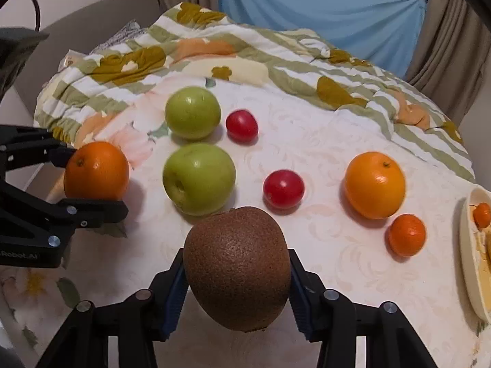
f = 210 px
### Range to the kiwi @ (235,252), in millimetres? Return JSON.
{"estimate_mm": 89}

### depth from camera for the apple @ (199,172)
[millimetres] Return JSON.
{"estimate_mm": 135}

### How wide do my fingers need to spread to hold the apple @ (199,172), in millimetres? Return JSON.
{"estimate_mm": 52}

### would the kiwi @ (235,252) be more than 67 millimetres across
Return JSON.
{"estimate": false}

